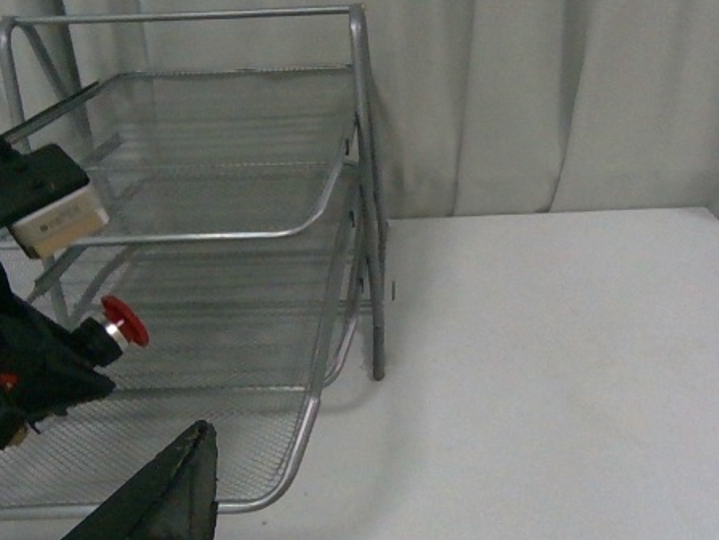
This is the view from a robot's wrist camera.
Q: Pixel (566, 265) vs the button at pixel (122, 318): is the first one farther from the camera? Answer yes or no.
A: Yes.
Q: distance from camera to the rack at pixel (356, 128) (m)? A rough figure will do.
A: 0.46
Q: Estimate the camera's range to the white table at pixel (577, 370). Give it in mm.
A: 505
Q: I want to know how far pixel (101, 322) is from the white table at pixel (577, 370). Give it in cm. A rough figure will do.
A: 35
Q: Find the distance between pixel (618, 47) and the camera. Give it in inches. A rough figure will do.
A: 25
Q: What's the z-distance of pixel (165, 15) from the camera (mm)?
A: 561
